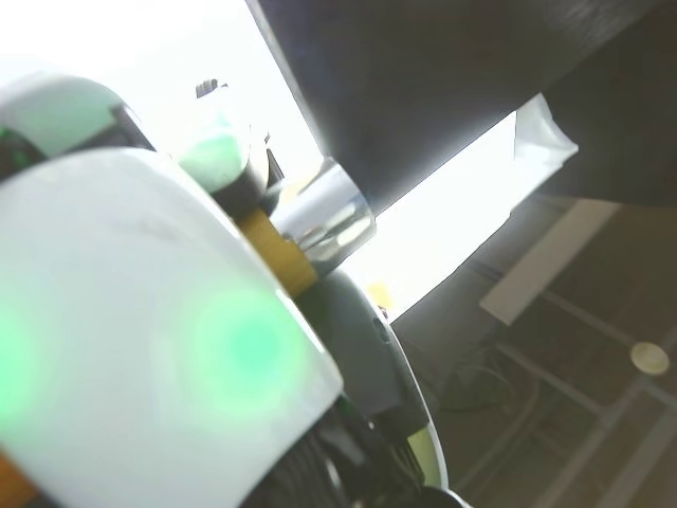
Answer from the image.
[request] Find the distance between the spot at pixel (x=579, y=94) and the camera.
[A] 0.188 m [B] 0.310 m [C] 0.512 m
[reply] [C] 0.512 m
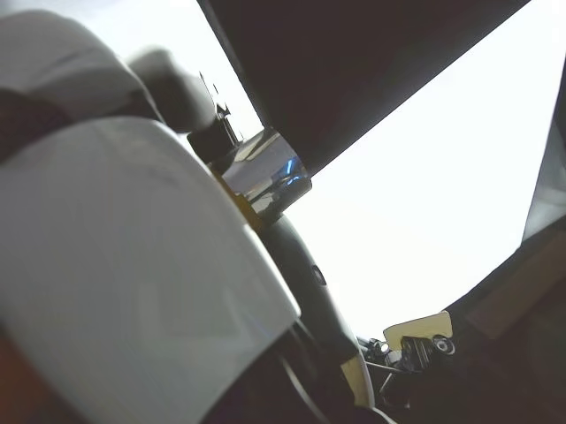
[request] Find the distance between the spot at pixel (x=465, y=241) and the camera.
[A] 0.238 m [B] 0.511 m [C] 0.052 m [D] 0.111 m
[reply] [B] 0.511 m
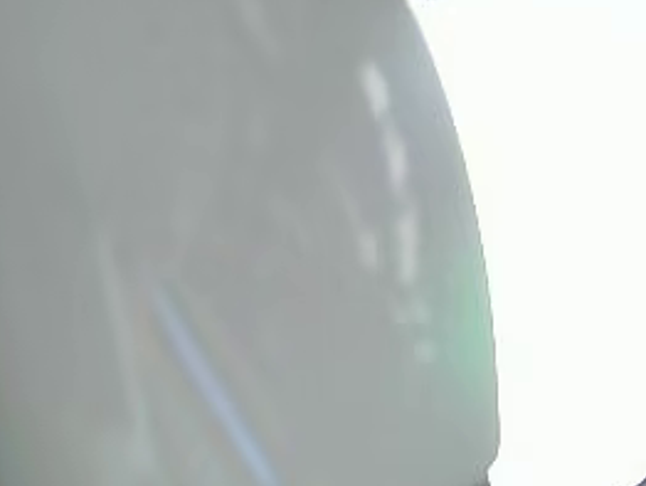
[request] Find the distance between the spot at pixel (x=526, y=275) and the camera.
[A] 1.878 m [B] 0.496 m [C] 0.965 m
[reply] [B] 0.496 m
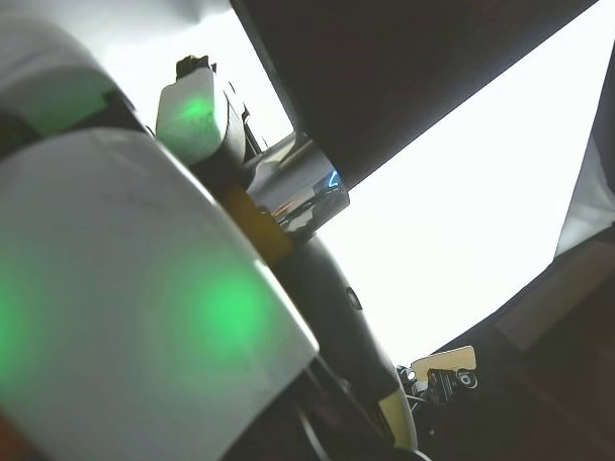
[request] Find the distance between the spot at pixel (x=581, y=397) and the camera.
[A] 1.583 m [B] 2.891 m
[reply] [A] 1.583 m
